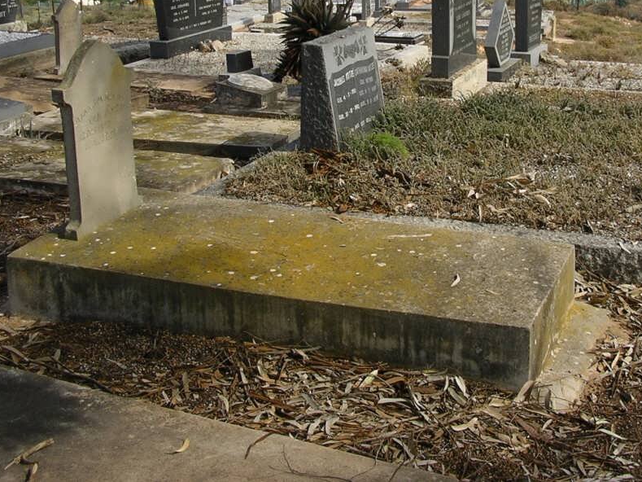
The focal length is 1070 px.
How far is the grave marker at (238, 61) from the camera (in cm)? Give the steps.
Edges: (225, 61), (253, 61)
Real size across the view ~ 26.3 cm
Size in pixels = 253 - 225 = 28 px
Distance = focal length * real size / size in pixels = 1070 * 26.3 / 28 = 1005.0 cm
